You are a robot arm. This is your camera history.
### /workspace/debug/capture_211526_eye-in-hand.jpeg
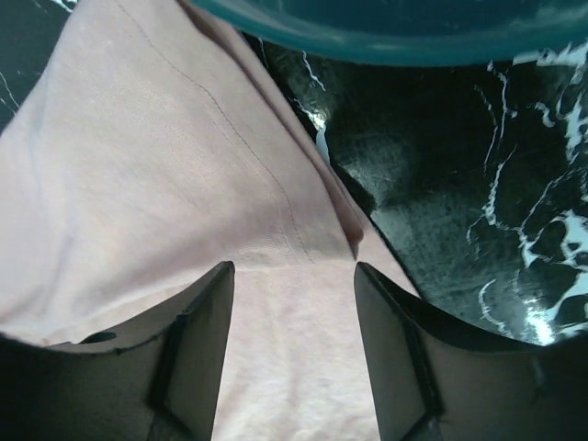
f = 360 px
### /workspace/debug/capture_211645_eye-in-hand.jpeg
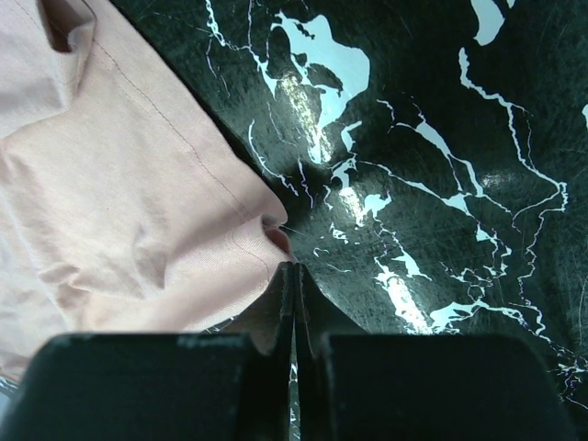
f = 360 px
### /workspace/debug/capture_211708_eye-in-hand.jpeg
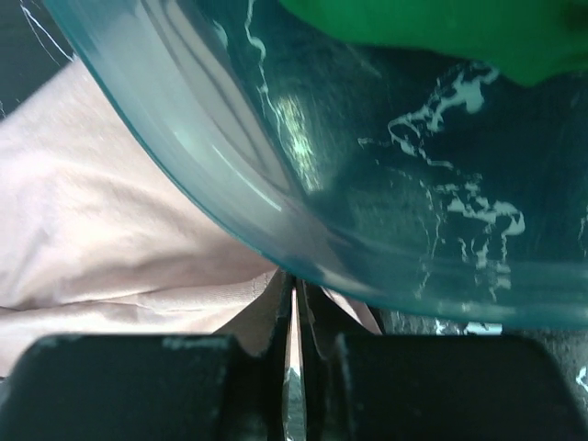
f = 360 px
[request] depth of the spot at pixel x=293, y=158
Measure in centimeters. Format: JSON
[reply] {"estimate_cm": 16.2}
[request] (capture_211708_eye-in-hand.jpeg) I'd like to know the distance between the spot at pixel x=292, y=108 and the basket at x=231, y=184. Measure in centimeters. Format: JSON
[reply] {"estimate_cm": 5.0}
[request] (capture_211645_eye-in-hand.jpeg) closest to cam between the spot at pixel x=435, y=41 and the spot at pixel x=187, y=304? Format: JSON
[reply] {"estimate": "spot at pixel x=435, y=41"}
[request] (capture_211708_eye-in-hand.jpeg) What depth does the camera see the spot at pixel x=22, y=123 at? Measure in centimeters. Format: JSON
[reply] {"estimate_cm": 20.0}
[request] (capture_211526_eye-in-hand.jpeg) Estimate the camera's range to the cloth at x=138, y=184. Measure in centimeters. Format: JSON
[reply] {"estimate_cm": 20.0}
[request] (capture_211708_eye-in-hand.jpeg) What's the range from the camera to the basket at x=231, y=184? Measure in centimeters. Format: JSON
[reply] {"estimate_cm": 17.6}
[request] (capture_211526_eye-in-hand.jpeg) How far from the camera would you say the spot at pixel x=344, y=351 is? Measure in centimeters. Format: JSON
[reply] {"estimate_cm": 22.8}
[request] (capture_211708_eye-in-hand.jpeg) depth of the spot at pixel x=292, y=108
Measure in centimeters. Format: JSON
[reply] {"estimate_cm": 15.0}
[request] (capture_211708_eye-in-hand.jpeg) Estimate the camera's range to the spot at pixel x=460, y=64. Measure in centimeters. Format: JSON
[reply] {"estimate_cm": 12.1}
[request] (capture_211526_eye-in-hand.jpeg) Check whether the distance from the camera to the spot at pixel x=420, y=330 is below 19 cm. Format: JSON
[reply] {"estimate": true}
